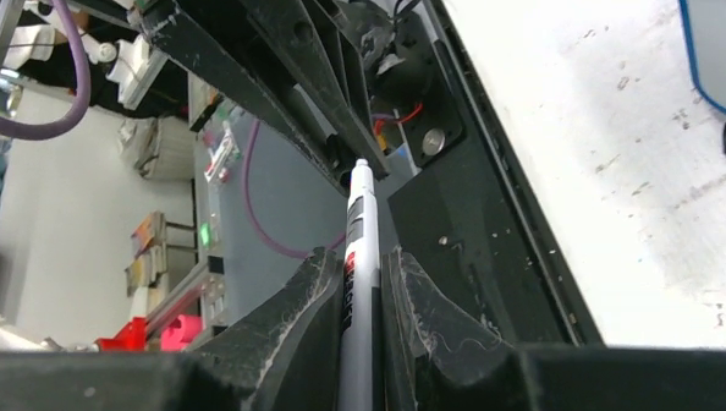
From where the camera is, is the spot at <495, 328> the more distant one compared to the spot at <276, 355>?
1) Yes
2) No
-> 1
From where the camera is, is the spot at <573, 129> the more distant one compared to the spot at <88, 219>?
1) No
2) Yes
-> 1
From where the camera is, is the spot at <168, 162> the more distant one compared to the spot at <341, 248>?
1) Yes
2) No
-> 1
Give the depth of the spot at <385, 378> relative to the camera.
1) 0.168 meters
2) 0.041 meters
3) 0.104 meters
4) 0.065 meters
-> 3
how far apart the spot at <276, 355> and the spot at <385, 378>
1) 0.012 meters
2) 0.066 meters
3) 0.037 meters
4) 0.021 meters
-> 3
